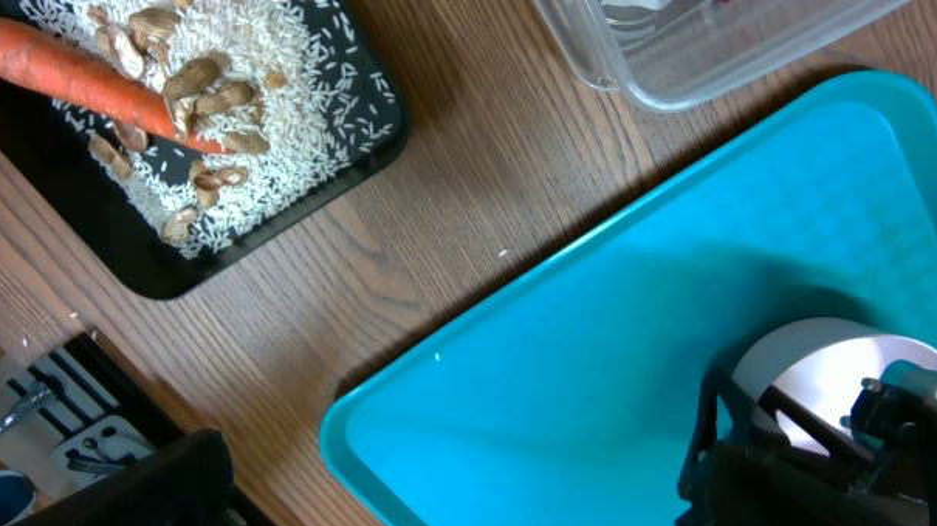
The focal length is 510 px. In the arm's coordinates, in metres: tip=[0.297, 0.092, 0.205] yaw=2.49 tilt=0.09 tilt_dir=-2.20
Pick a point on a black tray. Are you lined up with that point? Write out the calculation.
Black tray: at (16, 116)
Going straight down, the gripper lands at: (471, 208)
Offset right in the image ~ -0.250 m
Offset up in the image ~ 0.049 m
Image right, in the arm's axes = (cos(yaw), sin(yaw)) = (cos(2.49), sin(2.49)) = (-0.795, 0.606)
Image up, in the arm's axes = (-sin(yaw), cos(yaw)) = (-0.606, -0.795)
Move = offset right * image right + offset up * image up = -0.250 * (-0.795, 0.606) + 0.049 * (-0.606, -0.795) = (0.169, -0.190) m
Goal = tip + move = (0.297, 0.092) + (0.169, -0.190) = (0.466, -0.098) m
Distance to move = sqrt(0.169**2 + (-0.190)**2) = 0.254 m
Lined up (within 0.02 m)? 0.254 >= 0.02, so no
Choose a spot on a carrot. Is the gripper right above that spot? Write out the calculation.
Carrot: at (27, 56)
Going straight down, the gripper lands at: (471, 208)
Offset right in the image ~ -0.220 m
Offset up in the image ~ 0.079 m
Image right, in the arm's axes = (cos(yaw), sin(yaw)) = (cos(2.49), sin(2.49)) = (-0.795, 0.606)
Image up, in the arm's axes = (-sin(yaw), cos(yaw)) = (-0.606, -0.795)
Move = offset right * image right + offset up * image up = -0.220 * (-0.795, 0.606) + 0.079 * (-0.606, -0.795) = (0.127, -0.196) m
Goal = tip + move = (0.297, 0.092) + (0.127, -0.196) = (0.424, -0.104) m
Distance to move = sqrt(0.127**2 + (-0.196)**2) = 0.234 m
Lined up (within 0.02 m)? 0.234 >= 0.02, so no
